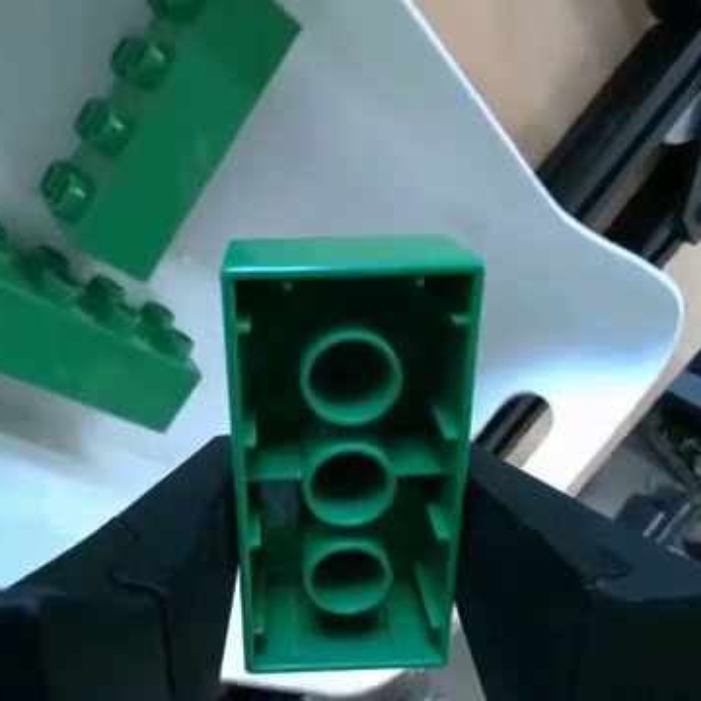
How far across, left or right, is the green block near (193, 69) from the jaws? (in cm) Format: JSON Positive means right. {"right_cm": -2.8}
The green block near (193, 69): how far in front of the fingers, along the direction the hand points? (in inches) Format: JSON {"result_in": 1.7}
